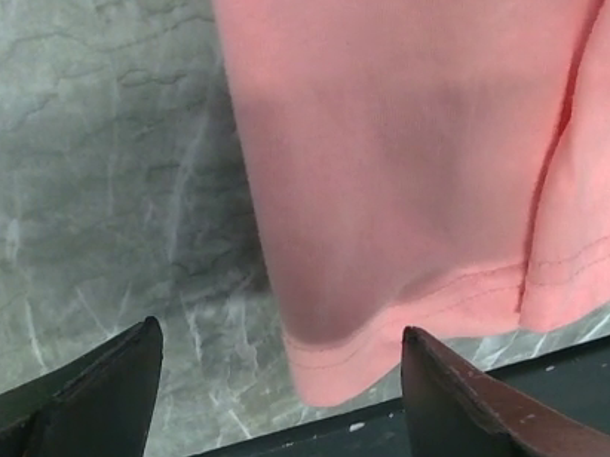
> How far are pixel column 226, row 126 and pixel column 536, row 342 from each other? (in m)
0.144
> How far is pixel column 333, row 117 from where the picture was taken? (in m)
0.132
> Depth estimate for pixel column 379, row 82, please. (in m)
0.132
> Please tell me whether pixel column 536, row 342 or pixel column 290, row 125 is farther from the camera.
pixel column 536, row 342
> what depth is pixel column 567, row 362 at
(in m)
0.222
